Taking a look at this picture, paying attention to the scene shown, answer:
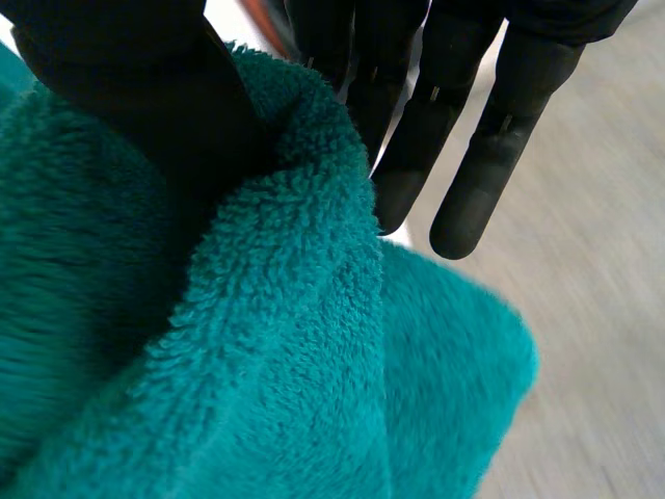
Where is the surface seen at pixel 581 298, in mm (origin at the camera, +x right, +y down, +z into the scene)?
(359, 75, 578)

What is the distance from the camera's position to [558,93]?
0.732m

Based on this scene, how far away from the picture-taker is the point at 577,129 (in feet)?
2.250

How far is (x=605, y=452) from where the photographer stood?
0.496 metres

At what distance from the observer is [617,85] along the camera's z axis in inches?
26.81

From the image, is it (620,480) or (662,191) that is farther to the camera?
(662,191)

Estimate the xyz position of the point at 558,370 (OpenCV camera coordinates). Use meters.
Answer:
(0.314, 0.170, 0.556)

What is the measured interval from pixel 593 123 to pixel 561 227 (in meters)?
0.197

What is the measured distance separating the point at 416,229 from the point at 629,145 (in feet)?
1.169

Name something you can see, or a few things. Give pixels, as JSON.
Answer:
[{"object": "towel", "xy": [261, 364]}]

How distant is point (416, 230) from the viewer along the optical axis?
2.515 feet

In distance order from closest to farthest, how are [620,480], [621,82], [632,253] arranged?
[620,480] < [632,253] < [621,82]

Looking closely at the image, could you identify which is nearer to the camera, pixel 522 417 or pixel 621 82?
pixel 522 417

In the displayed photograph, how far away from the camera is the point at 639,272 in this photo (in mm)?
554

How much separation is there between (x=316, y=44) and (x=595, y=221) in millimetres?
635

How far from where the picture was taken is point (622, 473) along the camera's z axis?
1.577 feet

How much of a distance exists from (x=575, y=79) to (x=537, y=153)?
16.0 centimetres

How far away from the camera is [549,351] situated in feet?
1.876
